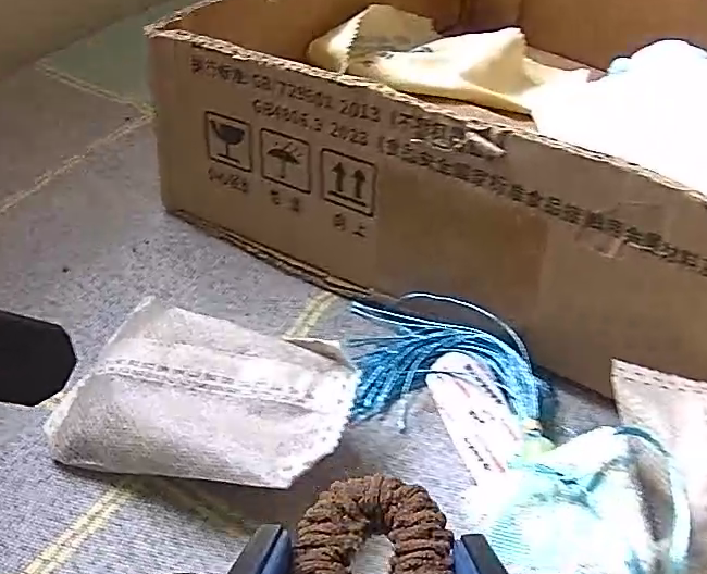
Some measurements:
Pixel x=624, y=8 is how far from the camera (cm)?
~40.4cm
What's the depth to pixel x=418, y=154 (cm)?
~23.1cm
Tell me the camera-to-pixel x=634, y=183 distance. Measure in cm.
~19.6cm
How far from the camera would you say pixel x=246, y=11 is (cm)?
~30.2cm
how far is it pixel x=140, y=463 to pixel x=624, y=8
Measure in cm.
~34.6cm
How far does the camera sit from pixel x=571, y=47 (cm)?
~43.2cm
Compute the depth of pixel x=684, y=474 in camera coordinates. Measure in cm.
~17.8cm
